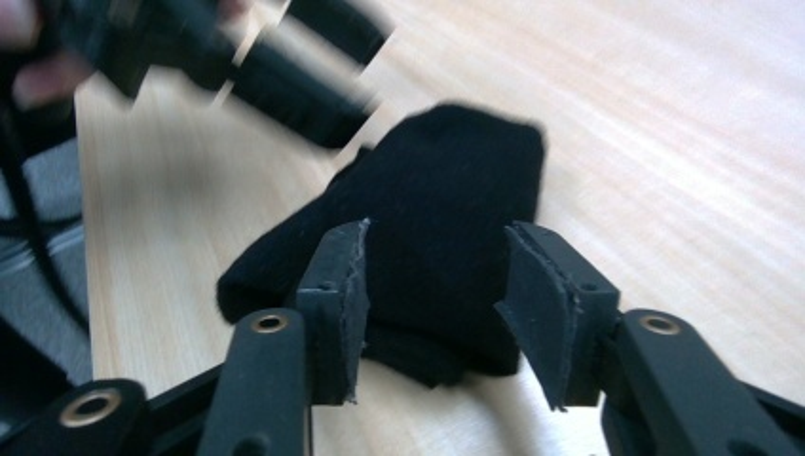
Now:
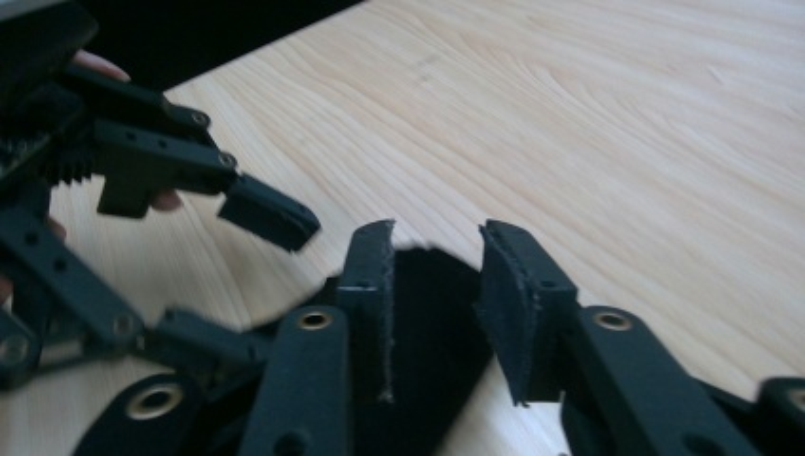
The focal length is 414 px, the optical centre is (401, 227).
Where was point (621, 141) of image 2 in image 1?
[762, 49]
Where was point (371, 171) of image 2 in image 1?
[471, 70]
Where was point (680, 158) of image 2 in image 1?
out of view
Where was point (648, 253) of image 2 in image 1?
[803, 156]
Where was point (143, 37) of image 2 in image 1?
out of view
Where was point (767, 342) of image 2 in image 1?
out of view
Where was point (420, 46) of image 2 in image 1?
out of view
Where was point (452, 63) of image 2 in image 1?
out of view
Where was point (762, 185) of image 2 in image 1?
out of view
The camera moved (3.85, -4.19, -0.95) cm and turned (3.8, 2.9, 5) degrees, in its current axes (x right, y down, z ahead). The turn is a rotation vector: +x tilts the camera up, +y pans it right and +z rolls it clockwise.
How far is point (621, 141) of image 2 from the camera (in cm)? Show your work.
Same point in image 1: (762, 49)
Lens distortion: small
Without the rotation = (762, 49) rotated by (-3.8, -2.9, -5) degrees = (703, 59)
Parallax in x = 703 - 621 = 82 px
Pixels from centre = 703 - 401 = 302 px
Depth = (focal length * move right - pixels from centre * move ahead) / parallax = (414 * 3.85 - 302 * (-0.95)) / 82 = (1593.9 - (-286.9)) / 82 = 1880.8 / 82 = 22.9 cm
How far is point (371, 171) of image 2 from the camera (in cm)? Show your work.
Same point in image 1: (471, 70)
Lens distortion: small
Without the rotation = (471, 70) rotated by (-3.8, -2.9, -5) degrees = (436, 97)
Parallax in y = 97 - 171 = -74 px
Pixels from centre = 97 - 227 = -130 px
Depth = (focal length * move down - pixels from centre * move ahead) / parallax = (414 * (-4.19) - (-130) * (-0.95)) / (-74) = (-1734.66 - 123.5) / (-74) = -1858.16 / (-74) = 25.1 cm
